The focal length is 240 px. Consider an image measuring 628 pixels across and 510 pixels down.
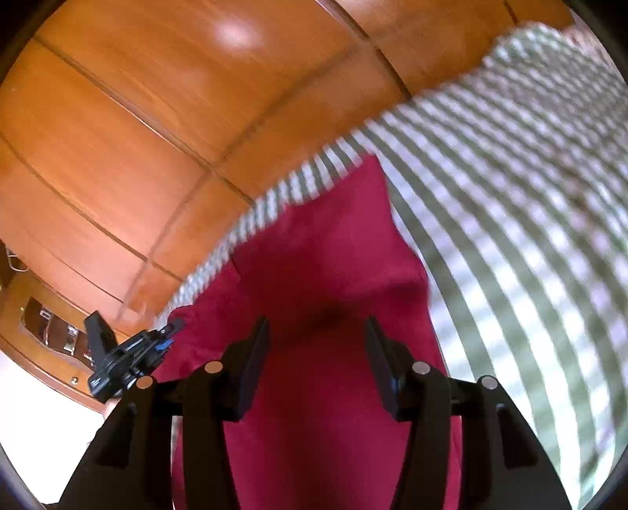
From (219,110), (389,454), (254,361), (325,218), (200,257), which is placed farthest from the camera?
(200,257)

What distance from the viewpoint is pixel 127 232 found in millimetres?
560

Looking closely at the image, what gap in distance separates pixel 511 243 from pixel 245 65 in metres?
0.466

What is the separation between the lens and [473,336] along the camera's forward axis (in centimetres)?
14.1

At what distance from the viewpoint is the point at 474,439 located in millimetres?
50

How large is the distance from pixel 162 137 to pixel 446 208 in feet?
1.734

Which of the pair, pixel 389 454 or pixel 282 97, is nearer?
pixel 389 454

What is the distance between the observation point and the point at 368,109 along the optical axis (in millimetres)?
388

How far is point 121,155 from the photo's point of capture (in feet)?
1.300

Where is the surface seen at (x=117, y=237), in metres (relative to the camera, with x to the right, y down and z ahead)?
(-0.600, -0.093, 0.569)

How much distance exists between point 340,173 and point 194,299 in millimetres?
428

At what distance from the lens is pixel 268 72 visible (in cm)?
32.8

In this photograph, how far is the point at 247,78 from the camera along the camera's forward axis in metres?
0.332

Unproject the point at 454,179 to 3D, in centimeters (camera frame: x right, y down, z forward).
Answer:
(14.8, -9.4, 21.8)

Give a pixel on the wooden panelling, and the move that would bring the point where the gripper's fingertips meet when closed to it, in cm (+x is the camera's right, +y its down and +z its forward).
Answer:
[137,137], offset (-38.4, -32.0, 24.7)

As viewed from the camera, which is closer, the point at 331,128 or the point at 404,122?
the point at 404,122

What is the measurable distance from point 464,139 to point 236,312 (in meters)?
0.385

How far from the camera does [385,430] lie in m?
0.150
